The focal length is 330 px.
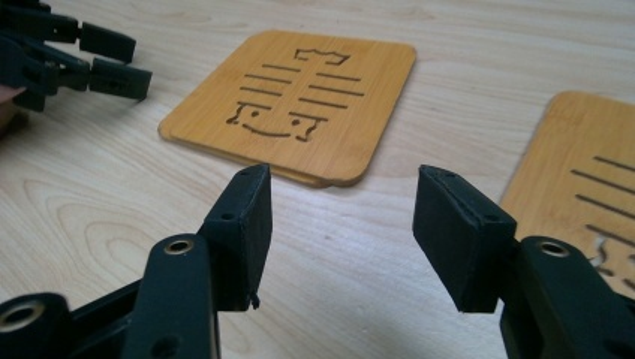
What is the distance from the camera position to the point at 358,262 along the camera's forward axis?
6.06 inches

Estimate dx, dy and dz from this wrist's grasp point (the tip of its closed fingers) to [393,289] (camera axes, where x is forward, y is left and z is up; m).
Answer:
(0.032, -0.025, -0.042)

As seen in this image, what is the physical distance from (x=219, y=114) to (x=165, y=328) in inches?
7.60

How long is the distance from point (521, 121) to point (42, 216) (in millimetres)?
297

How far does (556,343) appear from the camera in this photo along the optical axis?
0.05 metres

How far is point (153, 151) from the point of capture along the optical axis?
0.22 m

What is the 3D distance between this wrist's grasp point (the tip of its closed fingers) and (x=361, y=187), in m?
0.07

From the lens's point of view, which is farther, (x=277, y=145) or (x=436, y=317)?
(x=277, y=145)

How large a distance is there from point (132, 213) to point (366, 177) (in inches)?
5.39

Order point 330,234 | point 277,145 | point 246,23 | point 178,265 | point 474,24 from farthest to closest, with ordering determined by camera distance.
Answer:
point 246,23 → point 474,24 → point 277,145 → point 330,234 → point 178,265

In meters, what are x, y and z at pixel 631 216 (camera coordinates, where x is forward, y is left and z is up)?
(0.147, -0.143, -0.017)

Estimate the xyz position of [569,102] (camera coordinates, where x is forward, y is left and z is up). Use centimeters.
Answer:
(19.6, -15.3, 4.7)

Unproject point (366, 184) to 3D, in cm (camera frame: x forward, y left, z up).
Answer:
(18.2, -2.7, -0.3)

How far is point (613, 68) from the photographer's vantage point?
21.5 cm

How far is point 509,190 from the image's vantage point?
0.17 metres

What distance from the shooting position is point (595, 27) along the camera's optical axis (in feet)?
0.80

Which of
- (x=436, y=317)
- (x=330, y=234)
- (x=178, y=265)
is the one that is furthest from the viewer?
(x=330, y=234)

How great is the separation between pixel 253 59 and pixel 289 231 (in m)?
0.16

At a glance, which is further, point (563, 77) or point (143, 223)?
point (563, 77)

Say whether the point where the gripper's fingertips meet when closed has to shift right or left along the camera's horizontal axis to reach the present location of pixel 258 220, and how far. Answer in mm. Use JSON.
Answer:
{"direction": "left", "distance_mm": 24}

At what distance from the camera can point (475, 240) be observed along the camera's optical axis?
7.3 cm

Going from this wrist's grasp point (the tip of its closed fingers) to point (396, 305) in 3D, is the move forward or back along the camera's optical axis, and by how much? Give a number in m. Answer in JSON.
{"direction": "forward", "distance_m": 0.028}

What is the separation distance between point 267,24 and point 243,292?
29.6 cm

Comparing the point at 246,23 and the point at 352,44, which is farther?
the point at 246,23

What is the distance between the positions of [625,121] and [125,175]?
11.79 inches

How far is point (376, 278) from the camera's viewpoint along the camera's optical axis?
0.15 meters

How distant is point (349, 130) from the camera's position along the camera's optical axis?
0.20m
